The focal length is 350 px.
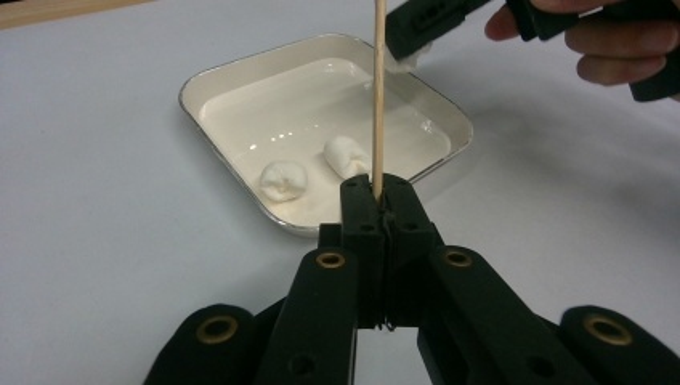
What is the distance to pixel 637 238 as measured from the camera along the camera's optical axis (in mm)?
205

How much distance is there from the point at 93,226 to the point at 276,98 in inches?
5.49

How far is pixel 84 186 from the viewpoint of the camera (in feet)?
0.635

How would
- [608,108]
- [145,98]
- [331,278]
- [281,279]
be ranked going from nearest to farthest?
[331,278]
[281,279]
[145,98]
[608,108]

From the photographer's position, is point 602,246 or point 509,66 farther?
point 509,66

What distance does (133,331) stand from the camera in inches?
5.92

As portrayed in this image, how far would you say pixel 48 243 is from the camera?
0.172 meters

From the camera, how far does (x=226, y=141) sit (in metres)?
0.222

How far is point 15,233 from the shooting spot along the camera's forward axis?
17.4 cm

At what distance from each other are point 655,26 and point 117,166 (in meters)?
0.295

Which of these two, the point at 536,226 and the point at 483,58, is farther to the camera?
the point at 483,58

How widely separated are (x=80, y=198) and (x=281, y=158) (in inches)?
4.40

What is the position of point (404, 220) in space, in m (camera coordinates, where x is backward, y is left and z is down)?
(-0.080, -0.015, 0.006)

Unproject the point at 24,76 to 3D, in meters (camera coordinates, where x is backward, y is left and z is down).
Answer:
(-0.247, 0.226, -0.083)

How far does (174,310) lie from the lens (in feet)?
0.516

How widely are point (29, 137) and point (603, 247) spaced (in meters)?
0.350

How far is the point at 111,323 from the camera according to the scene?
5.97 inches

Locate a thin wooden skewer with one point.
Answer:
(379, 89)
